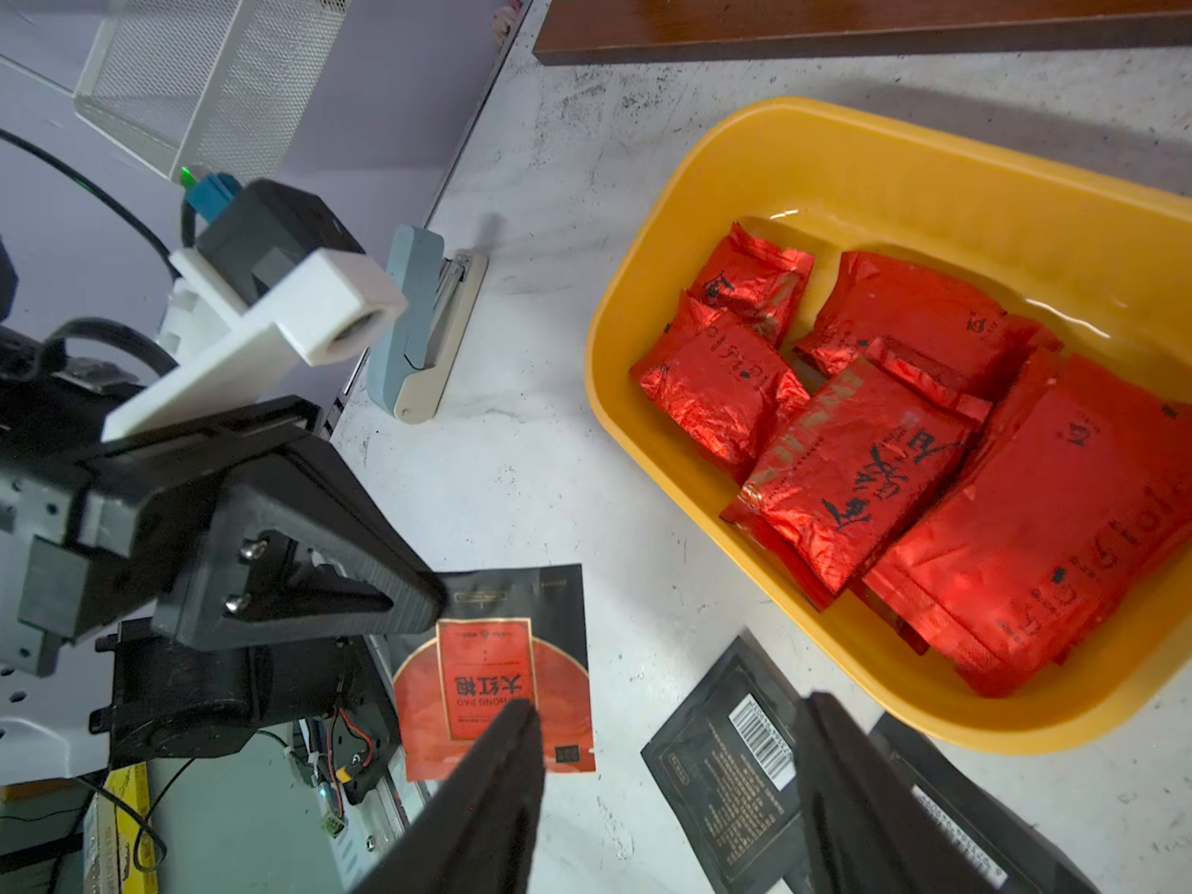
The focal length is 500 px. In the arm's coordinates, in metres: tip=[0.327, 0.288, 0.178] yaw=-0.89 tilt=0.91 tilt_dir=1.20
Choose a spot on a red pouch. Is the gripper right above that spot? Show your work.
Red pouch: pixel (1082, 498)
Spot straight below the gripper: (859, 654)
Gap right in the image ≈ 0.083 m
Gap up in the image ≈ 0.050 m
Image right, in the arm's axes = (cos(yaw), sin(yaw)) = (cos(-0.89), sin(-0.89)) = (0.629, -0.777)
Image up, in the arm's axes = (-sin(yaw), cos(yaw)) = (0.777, 0.629)
Move = gap right · image right + gap up · image up = 0.083 · (0.629, -0.777) + 0.050 · (0.777, 0.629) = (0.091, -0.033) m
Target = tip + move = (0.327, 0.288) + (0.091, -0.033) = (0.418, 0.255) m
Distance to move = √(0.091² + (-0.033)²) = 0.097 m
Lined up (within 0.02 m)? 0.097 ≥ 0.02, so no
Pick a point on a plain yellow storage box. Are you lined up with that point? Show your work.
Plain yellow storage box: pixel (1167, 284)
Spot straight below the gripper: (859, 654)
Gap right in the image ≈ 0.116 m
Gap up in the image ≈ 0.113 m
Image right, in the arm's axes = (cos(yaw), sin(yaw)) = (cos(-0.89), sin(-0.89)) = (0.629, -0.777)
Image up, in the arm's axes = (-sin(yaw), cos(yaw)) = (0.777, 0.629)
Move = gap right · image right + gap up · image up = 0.116 · (0.629, -0.777) + 0.113 · (0.777, 0.629) = (0.161, -0.019) m
Target = tip + move = (0.327, 0.288) + (0.161, -0.019) = (0.488, 0.269) m
Distance to move = √(0.161² + (-0.019)²) = 0.162 m
Lined up (within 0.02 m)? 0.162 ≥ 0.02, so no
